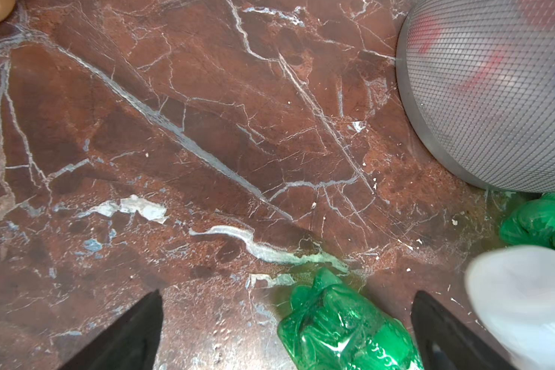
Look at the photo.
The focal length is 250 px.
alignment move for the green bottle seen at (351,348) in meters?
right 0.039, then down 0.067
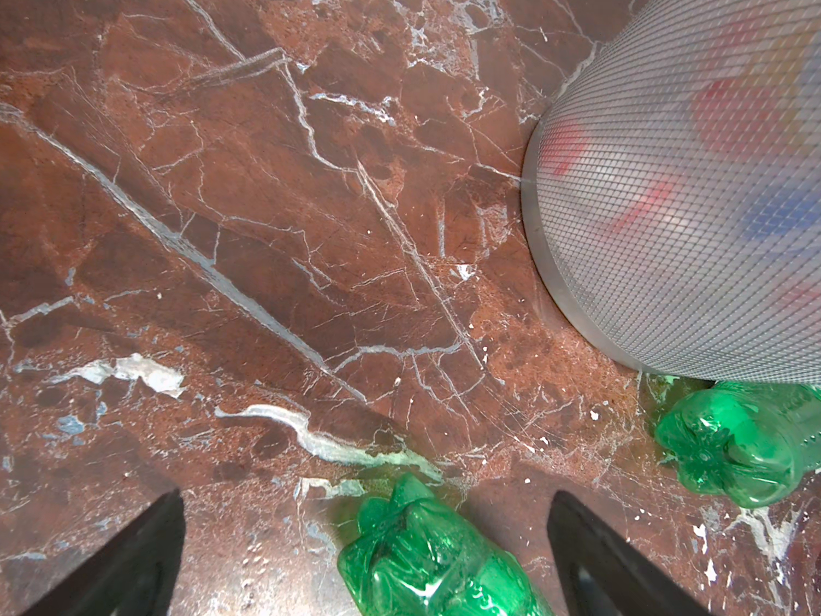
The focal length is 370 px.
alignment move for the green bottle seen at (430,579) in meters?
right 0.027, then down 0.070
